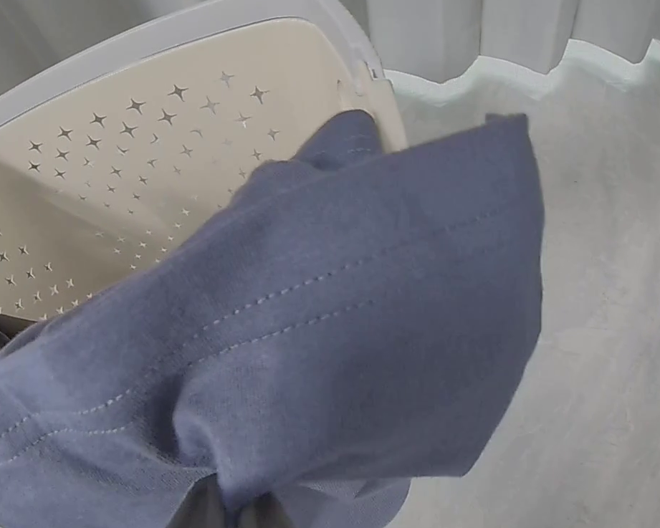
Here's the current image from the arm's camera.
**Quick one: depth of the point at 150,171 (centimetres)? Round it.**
I'd say 33 centimetres.

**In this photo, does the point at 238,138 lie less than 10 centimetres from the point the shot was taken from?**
Nope.

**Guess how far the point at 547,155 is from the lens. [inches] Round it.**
About 23 inches from the camera.

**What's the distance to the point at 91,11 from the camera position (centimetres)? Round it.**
About 45 centimetres from the camera.

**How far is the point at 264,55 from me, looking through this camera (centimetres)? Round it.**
25 centimetres.

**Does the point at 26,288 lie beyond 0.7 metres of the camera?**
Nope.

